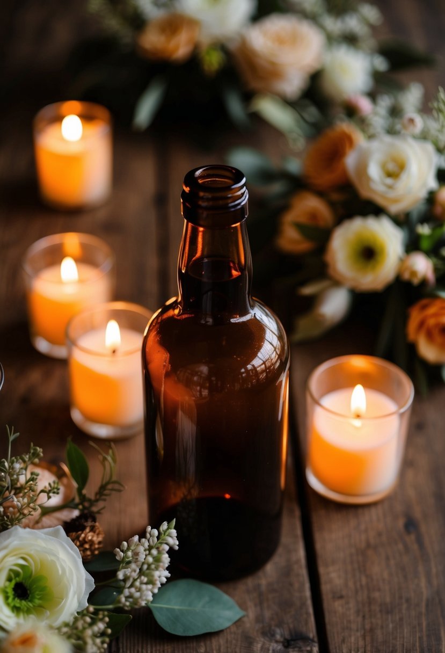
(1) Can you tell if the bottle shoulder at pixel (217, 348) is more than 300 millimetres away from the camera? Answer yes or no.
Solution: yes
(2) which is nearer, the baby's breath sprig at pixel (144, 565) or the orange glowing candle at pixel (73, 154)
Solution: baby's breath sprig
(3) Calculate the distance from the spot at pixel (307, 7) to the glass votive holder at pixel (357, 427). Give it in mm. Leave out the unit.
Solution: 497
